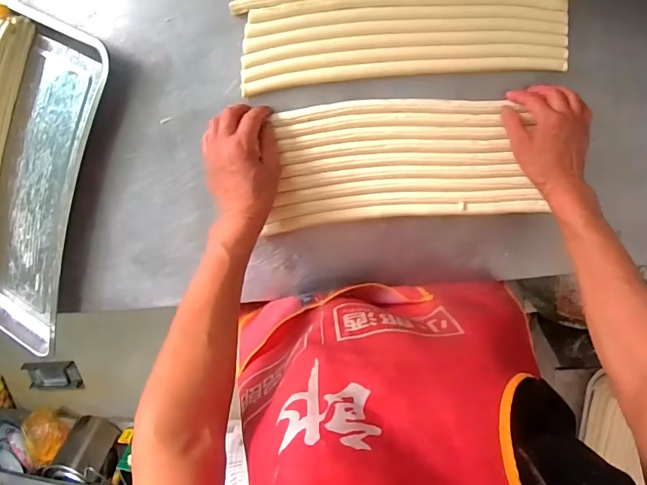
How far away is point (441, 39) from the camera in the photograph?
1.632 ft

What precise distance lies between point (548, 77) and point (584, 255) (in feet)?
0.79

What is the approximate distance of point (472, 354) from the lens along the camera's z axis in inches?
14.97

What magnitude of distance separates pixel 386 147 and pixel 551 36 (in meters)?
0.25

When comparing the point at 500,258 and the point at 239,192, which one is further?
the point at 500,258

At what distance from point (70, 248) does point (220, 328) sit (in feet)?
1.21

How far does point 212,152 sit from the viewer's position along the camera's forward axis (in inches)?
20.19

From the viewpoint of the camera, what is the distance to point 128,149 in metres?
0.58

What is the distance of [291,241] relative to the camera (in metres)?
0.60

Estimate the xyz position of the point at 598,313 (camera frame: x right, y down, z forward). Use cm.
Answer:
(27.3, 7.4, 40.0)

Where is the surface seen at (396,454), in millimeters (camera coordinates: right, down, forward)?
(37, 126, 253)

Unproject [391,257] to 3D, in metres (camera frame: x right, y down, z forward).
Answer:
(0.091, 0.020, 0.606)

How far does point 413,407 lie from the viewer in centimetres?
31.1

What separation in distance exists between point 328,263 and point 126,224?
0.29 meters

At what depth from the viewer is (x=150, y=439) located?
0.33 m

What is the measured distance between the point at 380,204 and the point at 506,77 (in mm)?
225

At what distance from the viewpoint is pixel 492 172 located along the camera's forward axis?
0.54m

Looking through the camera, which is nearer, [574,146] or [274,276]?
[574,146]

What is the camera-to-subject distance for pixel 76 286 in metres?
0.67

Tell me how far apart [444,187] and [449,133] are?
6.8 centimetres
